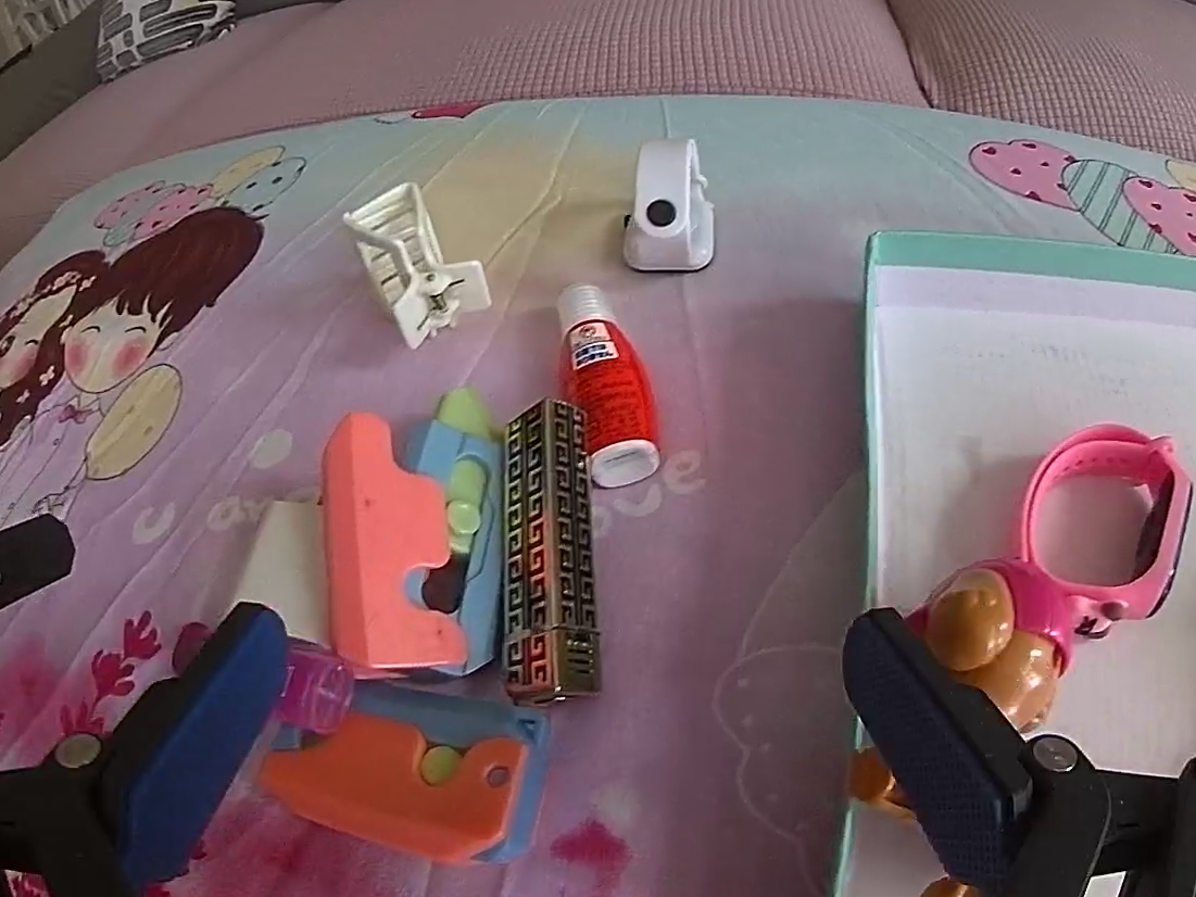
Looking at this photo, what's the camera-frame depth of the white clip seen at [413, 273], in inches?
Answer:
about 8.8 inches
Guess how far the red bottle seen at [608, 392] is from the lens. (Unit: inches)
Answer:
about 7.7 inches
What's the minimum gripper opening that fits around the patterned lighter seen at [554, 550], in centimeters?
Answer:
about 2.4 centimeters
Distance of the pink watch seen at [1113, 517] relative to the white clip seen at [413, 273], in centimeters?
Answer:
about 23.6 centimeters
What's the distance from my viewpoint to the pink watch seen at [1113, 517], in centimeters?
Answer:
about 13.9 centimeters
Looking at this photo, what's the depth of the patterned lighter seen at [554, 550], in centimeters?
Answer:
about 16.2 centimeters
